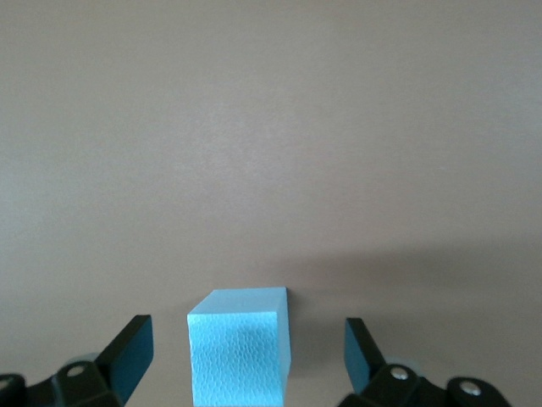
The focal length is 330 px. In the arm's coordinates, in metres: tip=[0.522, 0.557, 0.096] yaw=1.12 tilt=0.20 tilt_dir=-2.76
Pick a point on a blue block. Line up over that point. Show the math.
Blue block: pixel (240, 348)
Going straight down, the gripper lands at: (268, 296)
Gap right in the image ≈ -0.014 m
Gap up in the image ≈ -0.026 m
Image right, in the arm's axes = (cos(yaw), sin(yaw)) = (cos(1.12), sin(1.12)) = (0.436, 0.900)
Image up, in the arm's axes = (-sin(yaw), cos(yaw)) = (-0.900, 0.436)
Move = gap right * image right + gap up * image up = -0.014 * (0.436, 0.900) + (-0.026) * (-0.900, 0.436) = (0.017, -0.024) m
Goal = tip + move = (0.522, 0.557) + (0.017, -0.024) = (0.539, 0.533) m
Length of the move = sqrt(0.017^2 + (-0.024)^2) = 0.029 m
Already lined up (within 0.02 m)? 0.029 >= 0.02, so no
